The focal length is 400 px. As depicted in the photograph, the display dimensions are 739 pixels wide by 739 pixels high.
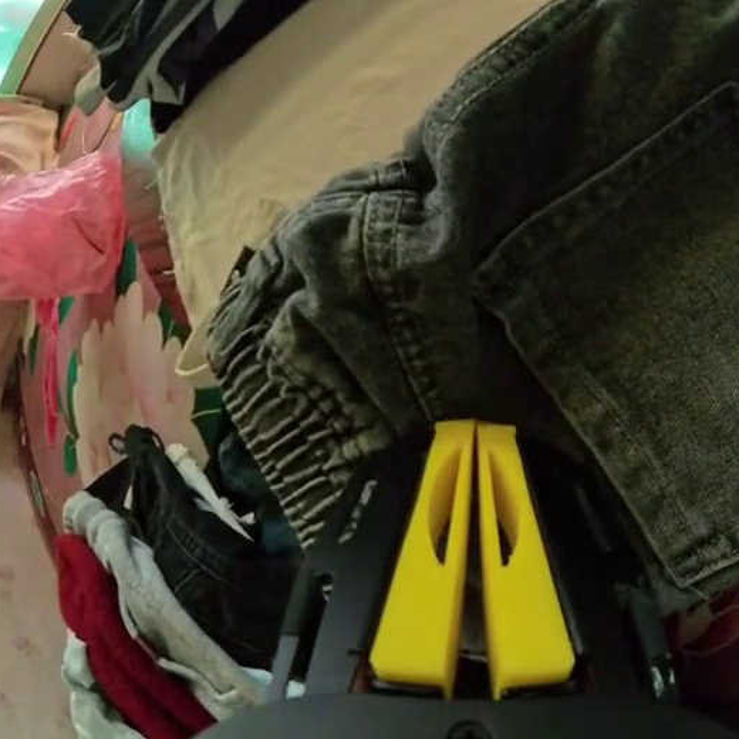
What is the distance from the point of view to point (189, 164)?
40.2cm

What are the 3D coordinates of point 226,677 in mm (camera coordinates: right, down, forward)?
(-123, 218, 239)

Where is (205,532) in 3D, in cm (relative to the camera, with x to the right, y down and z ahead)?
(-12.8, 11.3, 27.6)

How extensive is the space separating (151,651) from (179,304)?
12.31 inches

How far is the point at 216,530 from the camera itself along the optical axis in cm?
27.6

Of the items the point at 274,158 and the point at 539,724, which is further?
the point at 274,158

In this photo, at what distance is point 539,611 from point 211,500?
0.361 metres

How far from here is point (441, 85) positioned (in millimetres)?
238

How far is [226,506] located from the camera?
35.1cm

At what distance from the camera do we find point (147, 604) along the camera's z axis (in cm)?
26.7

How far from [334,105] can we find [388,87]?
0.158ft

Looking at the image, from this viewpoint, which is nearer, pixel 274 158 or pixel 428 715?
pixel 428 715

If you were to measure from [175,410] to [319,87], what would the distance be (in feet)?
1.623

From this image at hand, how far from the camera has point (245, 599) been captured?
0.818ft

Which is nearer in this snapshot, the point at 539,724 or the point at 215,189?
the point at 539,724

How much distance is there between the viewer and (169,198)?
0.421 m

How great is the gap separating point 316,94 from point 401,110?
0.094 metres

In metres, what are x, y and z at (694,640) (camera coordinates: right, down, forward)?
(0.265, 0.228, 0.207)

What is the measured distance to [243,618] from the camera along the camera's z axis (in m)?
0.246

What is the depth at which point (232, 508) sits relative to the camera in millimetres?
387

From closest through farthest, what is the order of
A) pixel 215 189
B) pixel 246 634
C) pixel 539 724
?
pixel 539 724
pixel 246 634
pixel 215 189

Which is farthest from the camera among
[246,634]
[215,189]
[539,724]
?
[215,189]

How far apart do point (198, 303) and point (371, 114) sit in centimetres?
22.4
